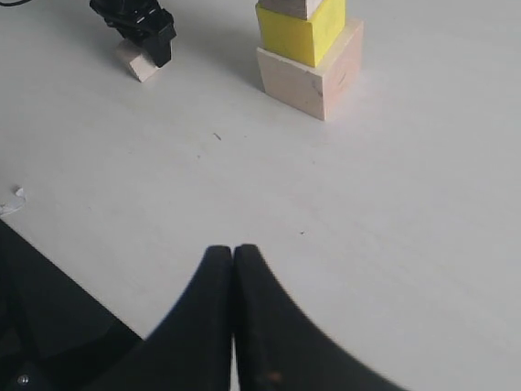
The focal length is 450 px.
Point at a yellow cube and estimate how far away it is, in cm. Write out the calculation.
Location: (296, 38)
Edge pixels: (263, 43), (345, 14)
Size in pixels = √((345 − 263)² + (43 − 14)²) = 87 px
Physical size ≈ 8.1 cm
Distance from the camera = focal length × physical size ÷ size in pixels = 450 × 8.1 ÷ 87 = 41.9 cm
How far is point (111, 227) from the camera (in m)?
0.49
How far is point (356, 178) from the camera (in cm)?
45.7
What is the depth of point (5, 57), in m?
0.67
